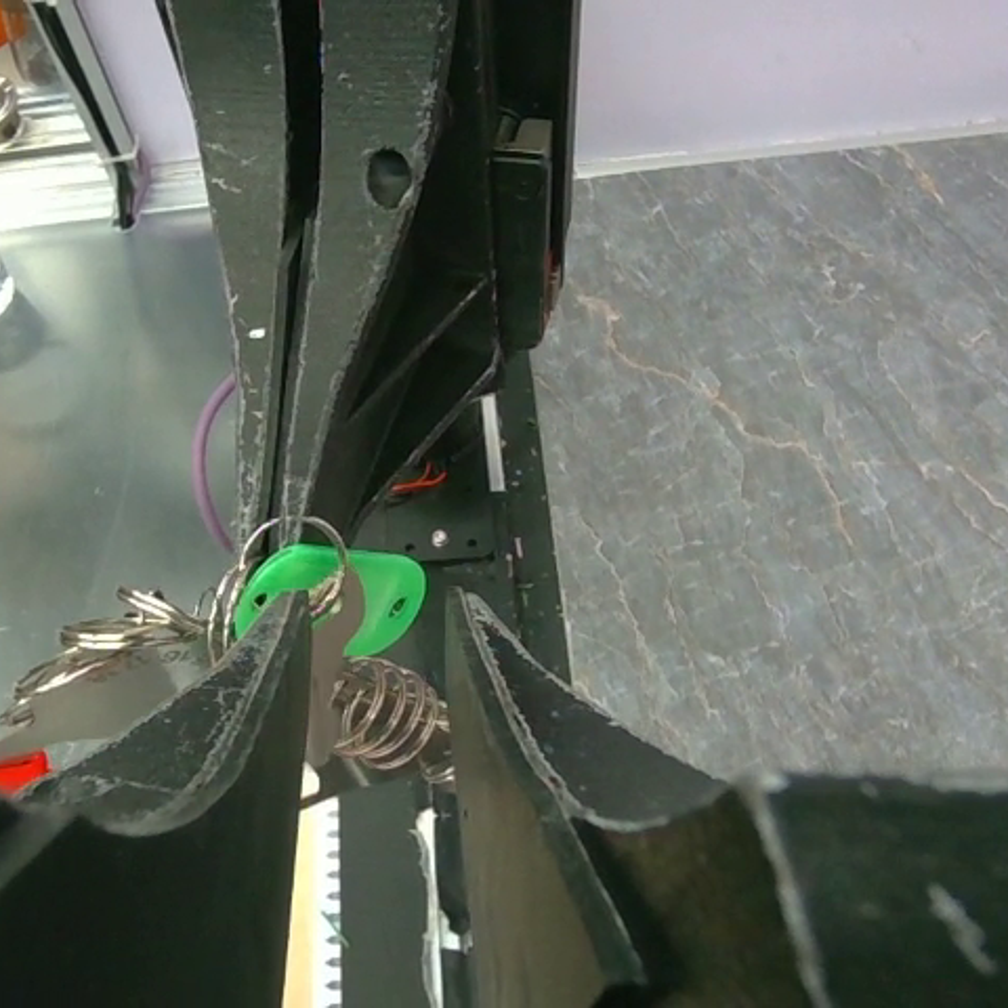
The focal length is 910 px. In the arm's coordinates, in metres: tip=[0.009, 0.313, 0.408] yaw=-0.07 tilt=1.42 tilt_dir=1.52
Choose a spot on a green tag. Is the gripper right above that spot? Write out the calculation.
Green tag: pixel (303, 565)
Going straight down, the gripper lands at: (404, 707)
Gap right in the picture: about -0.014 m
Gap up in the picture: about 0.011 m
Picture right, in the arm's axes = (cos(yaw), sin(yaw)) = (cos(-0.07), sin(-0.07)) = (0.998, -0.070)
Picture up, in the arm's axes = (-sin(yaw), cos(yaw)) = (0.070, 0.998)
Move = gap right * picture right + gap up * picture up = -0.014 * (0.998, -0.070) + 0.011 * (0.070, 0.998) = (-0.013, 0.012) m
Goal = tip + move = (0.009, 0.313) + (-0.013, 0.012) = (-0.004, 0.325) m
Distance to move = sqrt((-0.013)^2 + 0.012^2) = 0.018 m
Lined up (within 0.02 m)? 0.018 < 0.02, so yes
